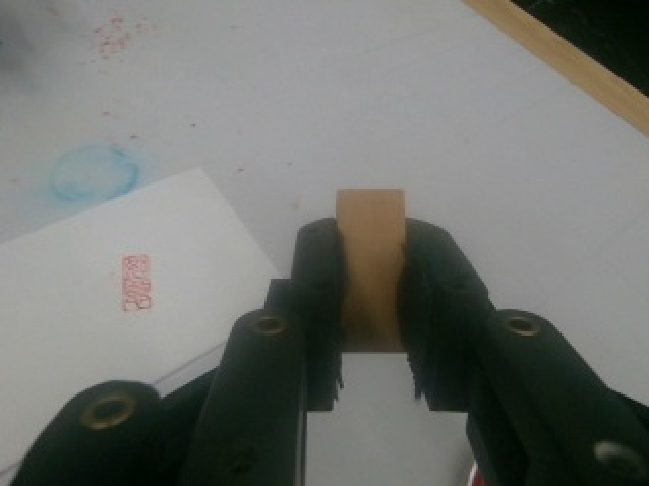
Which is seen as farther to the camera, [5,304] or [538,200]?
[538,200]

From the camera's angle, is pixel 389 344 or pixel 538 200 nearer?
pixel 389 344

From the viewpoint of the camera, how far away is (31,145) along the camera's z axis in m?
0.269

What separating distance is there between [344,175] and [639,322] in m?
0.203

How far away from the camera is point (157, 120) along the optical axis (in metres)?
0.295

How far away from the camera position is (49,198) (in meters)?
0.251

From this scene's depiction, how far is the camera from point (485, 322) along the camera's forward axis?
73mm

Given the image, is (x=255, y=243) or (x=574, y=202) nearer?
(x=255, y=243)

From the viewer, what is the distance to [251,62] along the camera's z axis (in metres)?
0.342

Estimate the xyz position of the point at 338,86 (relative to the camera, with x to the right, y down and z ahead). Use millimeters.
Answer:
(11, -121, 342)

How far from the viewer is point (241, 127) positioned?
0.302 metres

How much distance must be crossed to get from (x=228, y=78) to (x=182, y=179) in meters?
0.103

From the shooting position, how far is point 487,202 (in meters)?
0.298

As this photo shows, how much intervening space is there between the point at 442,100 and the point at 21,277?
30.7 centimetres

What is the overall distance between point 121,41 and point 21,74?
2.83 inches

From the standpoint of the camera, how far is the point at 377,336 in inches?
3.77

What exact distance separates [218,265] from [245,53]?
19.3 centimetres

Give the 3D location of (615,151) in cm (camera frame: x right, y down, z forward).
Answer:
(23.5, -7.4, 35.0)

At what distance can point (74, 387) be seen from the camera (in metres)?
0.198

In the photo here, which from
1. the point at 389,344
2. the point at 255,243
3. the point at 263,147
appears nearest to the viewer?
the point at 389,344

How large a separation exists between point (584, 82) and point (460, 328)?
0.453 metres

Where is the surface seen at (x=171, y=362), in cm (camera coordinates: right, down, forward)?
(-7.2, 5.7, 20.9)

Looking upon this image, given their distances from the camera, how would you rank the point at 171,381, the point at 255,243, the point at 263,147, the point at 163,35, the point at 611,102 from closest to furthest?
1. the point at 171,381
2. the point at 255,243
3. the point at 263,147
4. the point at 163,35
5. the point at 611,102
